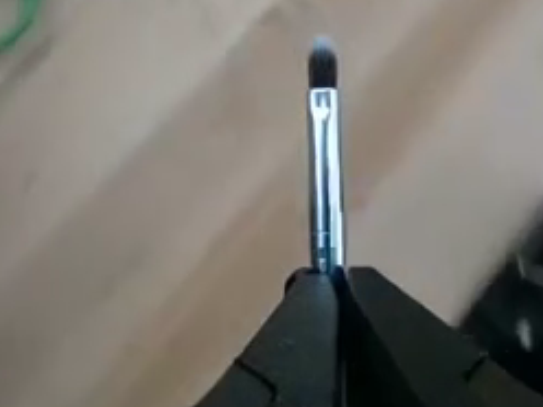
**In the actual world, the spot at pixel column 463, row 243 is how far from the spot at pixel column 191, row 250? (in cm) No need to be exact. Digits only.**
11

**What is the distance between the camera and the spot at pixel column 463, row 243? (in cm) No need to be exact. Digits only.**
29

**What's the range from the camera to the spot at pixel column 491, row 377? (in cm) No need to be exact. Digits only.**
7

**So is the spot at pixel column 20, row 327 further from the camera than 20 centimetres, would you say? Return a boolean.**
true

